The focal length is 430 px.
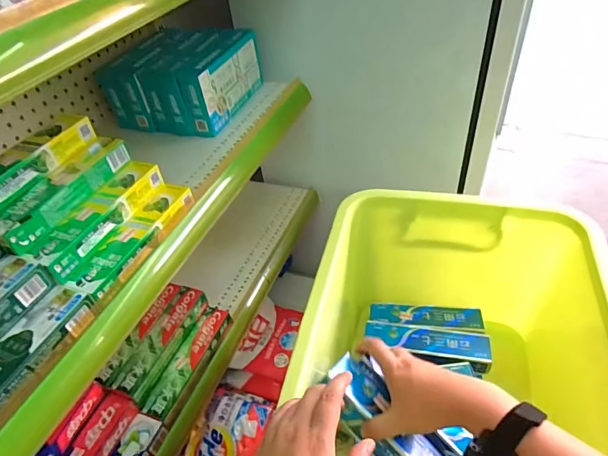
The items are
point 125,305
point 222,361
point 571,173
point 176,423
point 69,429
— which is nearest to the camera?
point 125,305

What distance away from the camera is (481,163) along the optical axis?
2.863 feet

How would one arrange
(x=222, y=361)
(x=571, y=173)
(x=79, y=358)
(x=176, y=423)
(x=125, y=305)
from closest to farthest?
(x=79, y=358) → (x=125, y=305) → (x=176, y=423) → (x=222, y=361) → (x=571, y=173)

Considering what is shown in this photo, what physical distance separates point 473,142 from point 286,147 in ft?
1.537

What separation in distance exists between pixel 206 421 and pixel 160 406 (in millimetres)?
310

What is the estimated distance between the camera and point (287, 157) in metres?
1.123

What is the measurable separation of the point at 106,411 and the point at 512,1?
0.890m

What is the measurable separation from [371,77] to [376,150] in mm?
172

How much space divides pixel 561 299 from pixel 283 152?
28.30 inches

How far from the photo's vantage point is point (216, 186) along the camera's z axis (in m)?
0.653

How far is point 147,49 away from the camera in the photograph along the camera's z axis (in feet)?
2.624

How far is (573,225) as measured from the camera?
59.7cm

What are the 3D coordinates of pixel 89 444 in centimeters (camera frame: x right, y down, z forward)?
(-30.0, 30.3, 59.9)

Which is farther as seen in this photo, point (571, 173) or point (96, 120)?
point (571, 173)

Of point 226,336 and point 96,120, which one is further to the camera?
point 96,120

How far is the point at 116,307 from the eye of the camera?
50.0 cm

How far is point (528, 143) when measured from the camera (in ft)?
6.604

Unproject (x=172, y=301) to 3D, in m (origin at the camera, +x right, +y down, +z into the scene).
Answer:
(-0.230, 0.128, 0.747)

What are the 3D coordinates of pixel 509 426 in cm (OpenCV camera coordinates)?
(18.4, 17.8, 38.3)

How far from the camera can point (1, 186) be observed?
48.2cm

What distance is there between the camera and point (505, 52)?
740mm

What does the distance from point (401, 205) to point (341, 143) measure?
17.11 inches

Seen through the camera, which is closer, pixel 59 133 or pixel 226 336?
pixel 59 133
